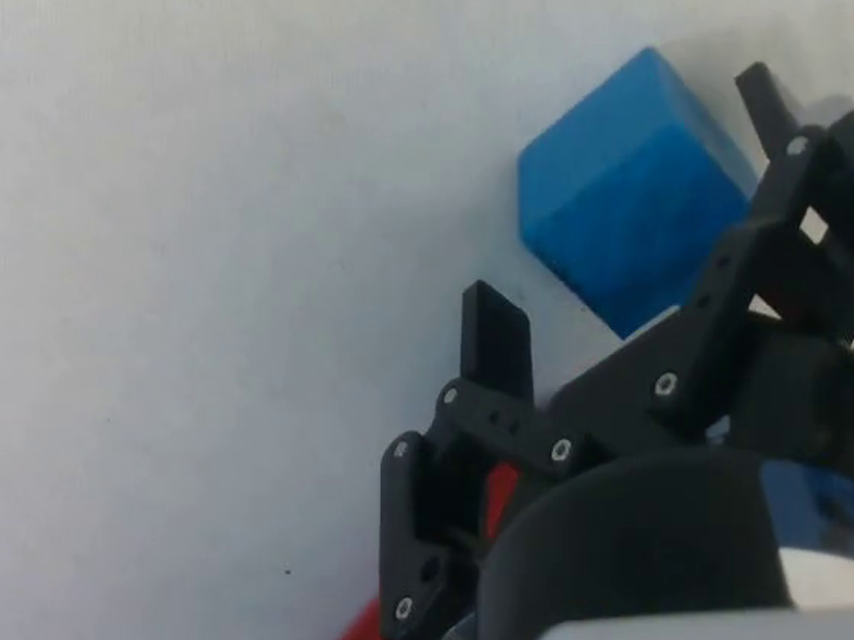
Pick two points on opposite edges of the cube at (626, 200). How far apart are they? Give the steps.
Real size ≈ 6.2 cm
Edge pixels: (555, 273), (712, 115)
Size in pixels = √((712 − 555)² + (273 − 115)²) = 223 px
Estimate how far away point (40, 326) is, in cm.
31.9
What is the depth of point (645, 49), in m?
0.253
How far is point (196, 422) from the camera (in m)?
0.340
